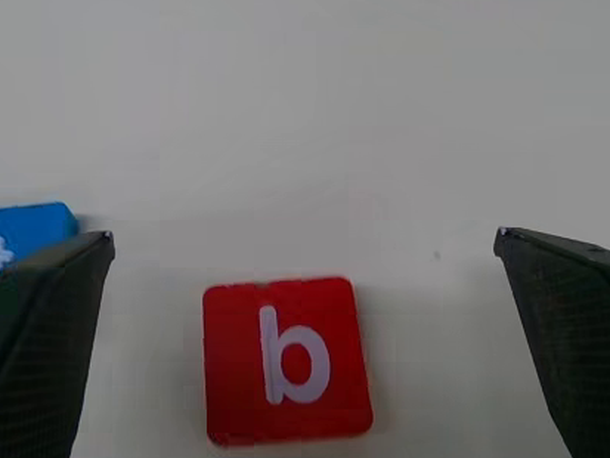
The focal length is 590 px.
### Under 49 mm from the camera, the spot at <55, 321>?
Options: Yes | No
No

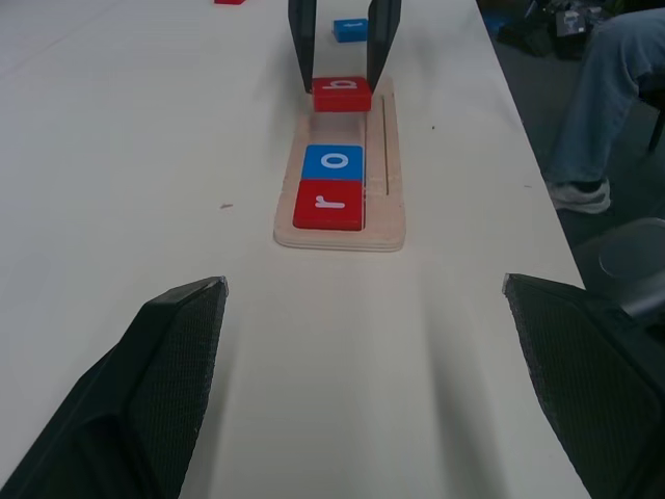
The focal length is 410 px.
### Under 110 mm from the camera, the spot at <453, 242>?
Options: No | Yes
No

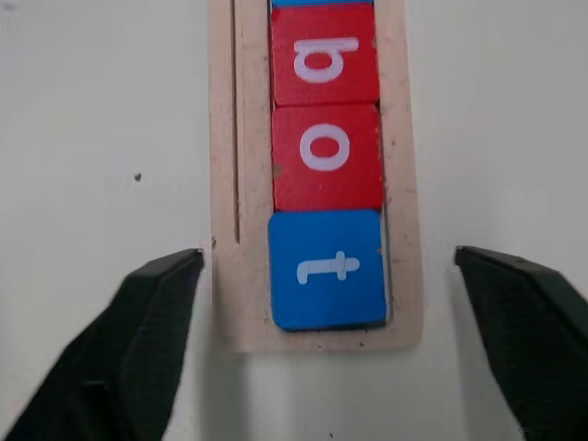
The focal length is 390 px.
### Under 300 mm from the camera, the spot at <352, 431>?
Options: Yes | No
Yes

